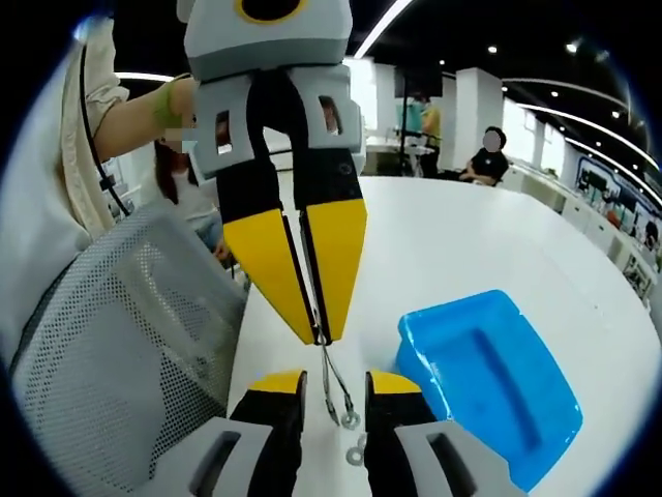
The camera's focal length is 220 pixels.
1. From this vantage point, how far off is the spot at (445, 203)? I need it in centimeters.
49.6
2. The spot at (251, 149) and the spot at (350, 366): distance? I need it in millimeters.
176
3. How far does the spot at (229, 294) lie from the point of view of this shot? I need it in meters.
0.226
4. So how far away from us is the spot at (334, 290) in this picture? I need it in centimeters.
7.2
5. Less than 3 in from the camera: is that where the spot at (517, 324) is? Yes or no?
no
